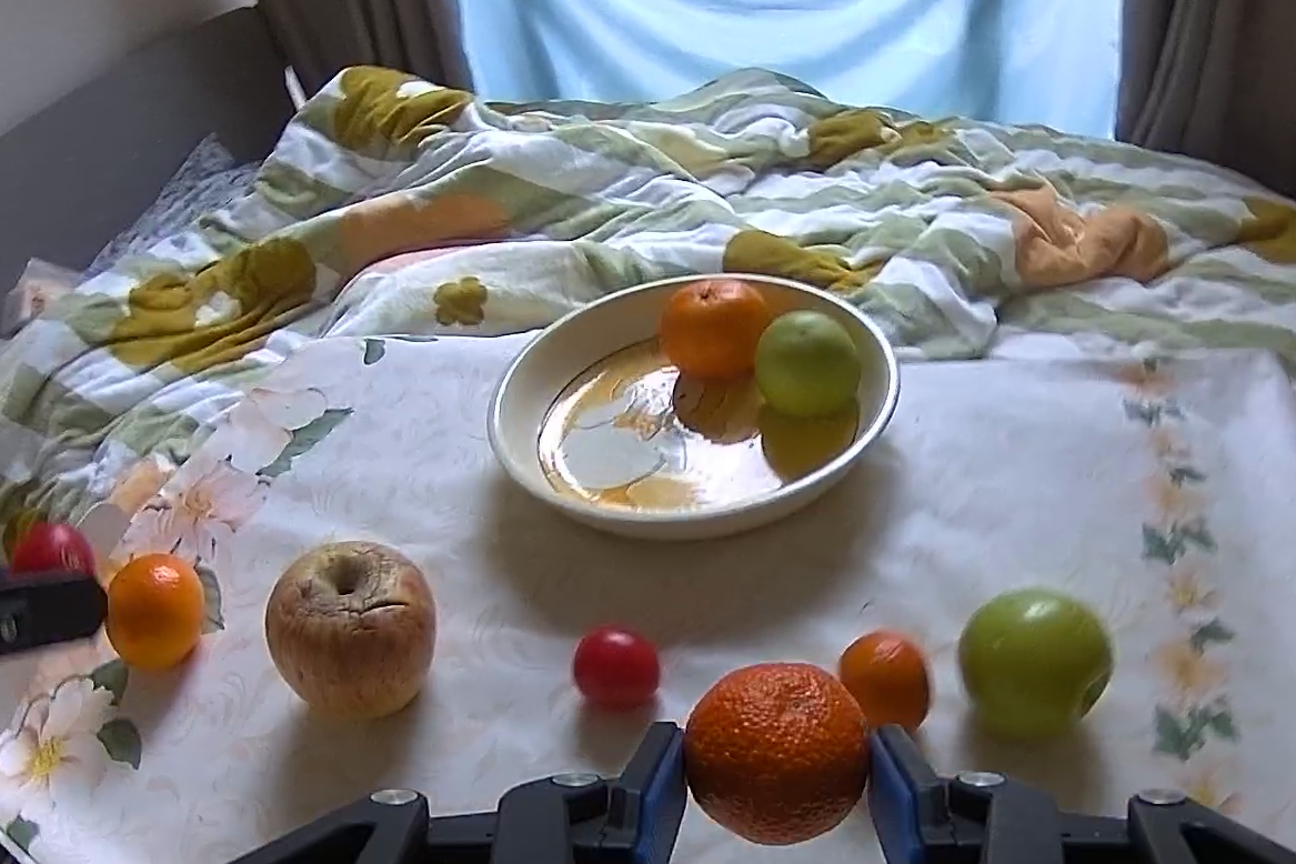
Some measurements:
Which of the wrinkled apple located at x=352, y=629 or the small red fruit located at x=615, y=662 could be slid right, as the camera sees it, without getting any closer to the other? the small red fruit
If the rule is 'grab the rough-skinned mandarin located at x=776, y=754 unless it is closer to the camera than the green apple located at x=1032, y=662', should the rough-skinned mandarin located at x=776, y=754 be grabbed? no
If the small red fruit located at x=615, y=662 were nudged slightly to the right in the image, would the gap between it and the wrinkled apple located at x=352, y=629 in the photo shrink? no
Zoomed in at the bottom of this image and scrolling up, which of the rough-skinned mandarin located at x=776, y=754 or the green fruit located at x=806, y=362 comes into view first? the rough-skinned mandarin
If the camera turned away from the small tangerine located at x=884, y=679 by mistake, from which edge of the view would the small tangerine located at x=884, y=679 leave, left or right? right
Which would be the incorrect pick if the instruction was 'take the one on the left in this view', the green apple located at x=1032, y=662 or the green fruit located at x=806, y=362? the green apple
